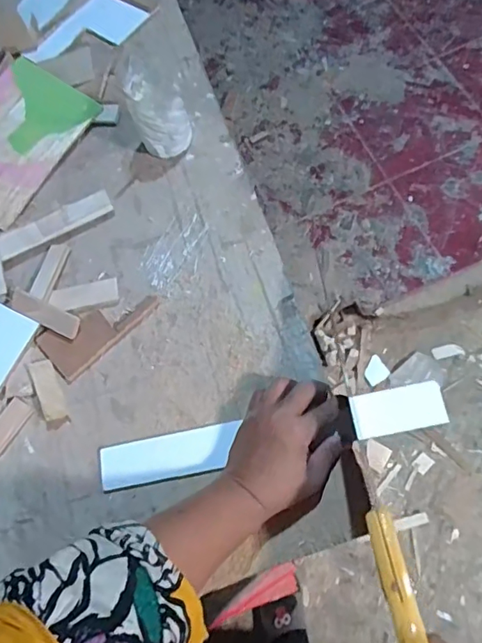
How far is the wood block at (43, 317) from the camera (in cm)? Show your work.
Edges: (7, 296), (78, 330)
Actual size ≈ 9.0 cm
Apparent size = √((78 - 7)² + (330 - 296)²) = 79 px
Focal length ≈ 500 px
Distance = focal length × actual size / apparent size = 500 × 9.0 / 79 = 57.0 cm
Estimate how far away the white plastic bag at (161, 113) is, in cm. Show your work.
Edges: (132, 55), (177, 156)
Actual size ≈ 13.9 cm
Apparent size = √((177 - 132)² + (156 - 55)²) = 111 px
Distance = focal length × actual size / apparent size = 500 × 13.9 / 111 = 62.6 cm
